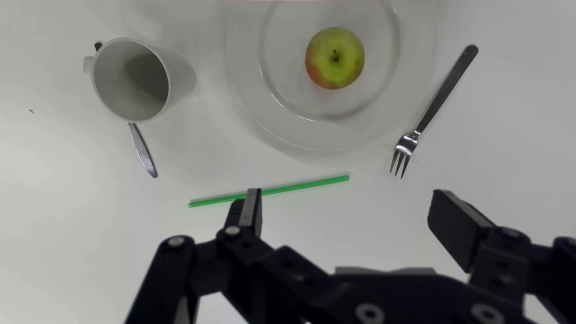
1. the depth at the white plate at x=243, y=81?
~39.9 cm
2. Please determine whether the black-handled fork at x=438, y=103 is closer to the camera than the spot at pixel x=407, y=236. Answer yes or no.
yes
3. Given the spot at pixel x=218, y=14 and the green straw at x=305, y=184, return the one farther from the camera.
the green straw at x=305, y=184
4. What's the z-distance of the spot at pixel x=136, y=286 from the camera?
~55.2 cm
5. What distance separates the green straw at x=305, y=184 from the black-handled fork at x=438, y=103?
~21.1 cm
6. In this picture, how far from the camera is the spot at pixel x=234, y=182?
~47.1 cm
